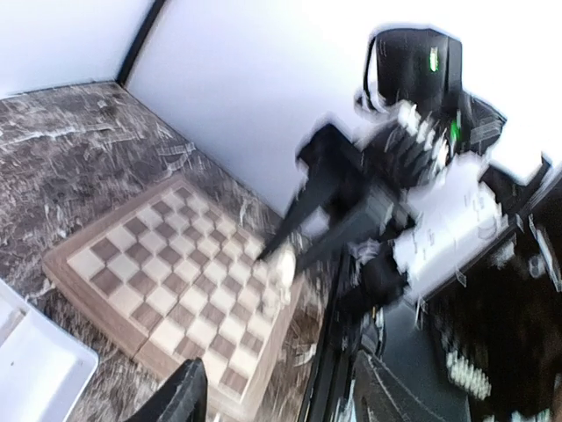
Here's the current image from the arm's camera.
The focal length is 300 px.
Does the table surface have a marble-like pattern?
Yes, it does.
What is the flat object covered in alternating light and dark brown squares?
It is a chessboard.
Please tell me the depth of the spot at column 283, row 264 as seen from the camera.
Close to 188 mm.
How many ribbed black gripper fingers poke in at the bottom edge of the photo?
There are two ribbed black gripper fingers at the bottom edge.
